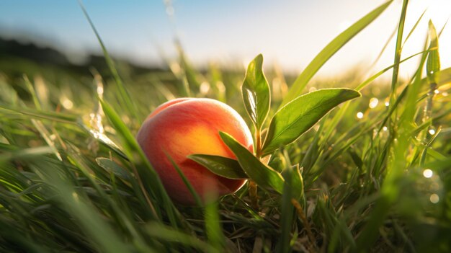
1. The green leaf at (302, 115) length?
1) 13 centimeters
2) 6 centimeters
2)
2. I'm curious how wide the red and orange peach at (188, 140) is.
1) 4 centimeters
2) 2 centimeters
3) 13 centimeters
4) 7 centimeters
4)
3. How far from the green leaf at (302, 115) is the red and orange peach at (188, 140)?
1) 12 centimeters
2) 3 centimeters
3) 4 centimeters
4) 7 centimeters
4)
